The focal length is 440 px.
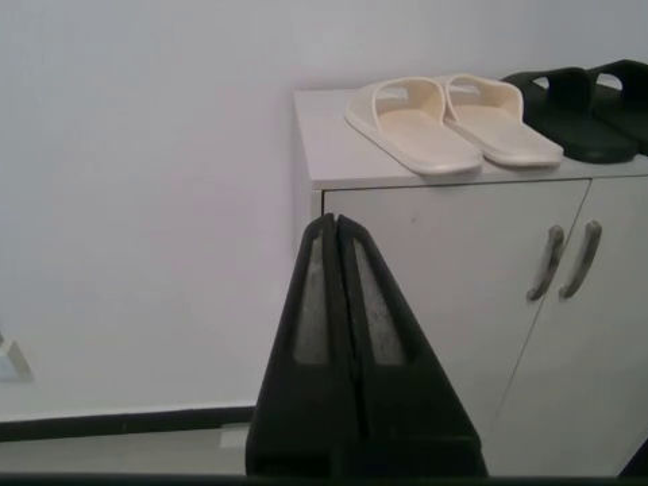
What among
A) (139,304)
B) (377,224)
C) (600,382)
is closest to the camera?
(377,224)

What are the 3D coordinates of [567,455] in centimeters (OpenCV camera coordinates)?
(32.4, 28.3, 59.5)

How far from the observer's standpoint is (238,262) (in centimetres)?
62.5

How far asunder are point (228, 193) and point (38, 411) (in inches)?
21.95

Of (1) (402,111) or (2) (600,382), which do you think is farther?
(2) (600,382)

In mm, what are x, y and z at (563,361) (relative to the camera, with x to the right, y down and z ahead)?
(251, 124, 473)

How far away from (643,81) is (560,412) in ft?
1.200

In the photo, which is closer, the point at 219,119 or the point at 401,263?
the point at 401,263

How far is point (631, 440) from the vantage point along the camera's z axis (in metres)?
0.581

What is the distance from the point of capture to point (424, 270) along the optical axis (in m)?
0.371

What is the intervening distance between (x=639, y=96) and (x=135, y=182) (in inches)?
21.55

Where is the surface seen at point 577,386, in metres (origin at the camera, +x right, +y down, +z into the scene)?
(0.282, 0.161, 0.501)

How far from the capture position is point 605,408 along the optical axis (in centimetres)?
53.4

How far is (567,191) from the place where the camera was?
35.0cm

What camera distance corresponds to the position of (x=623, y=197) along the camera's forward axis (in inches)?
14.25

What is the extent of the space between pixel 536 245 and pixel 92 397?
741 millimetres

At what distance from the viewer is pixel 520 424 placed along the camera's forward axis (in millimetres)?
535

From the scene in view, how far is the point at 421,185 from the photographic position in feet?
1.067

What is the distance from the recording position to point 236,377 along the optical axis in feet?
2.498

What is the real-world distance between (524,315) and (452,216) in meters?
0.149

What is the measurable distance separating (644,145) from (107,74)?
1.691ft

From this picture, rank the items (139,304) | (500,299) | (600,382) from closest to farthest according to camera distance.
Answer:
(500,299), (600,382), (139,304)

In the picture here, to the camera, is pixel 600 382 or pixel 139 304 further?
pixel 139 304
